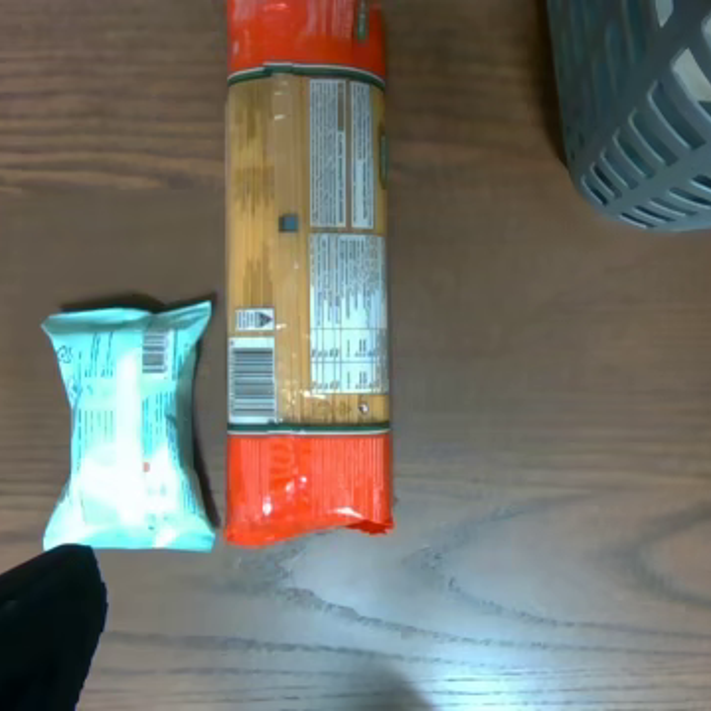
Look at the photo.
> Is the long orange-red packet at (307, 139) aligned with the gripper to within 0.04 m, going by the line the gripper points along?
no
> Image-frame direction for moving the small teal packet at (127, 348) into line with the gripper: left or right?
right
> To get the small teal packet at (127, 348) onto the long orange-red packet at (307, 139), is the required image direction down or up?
up
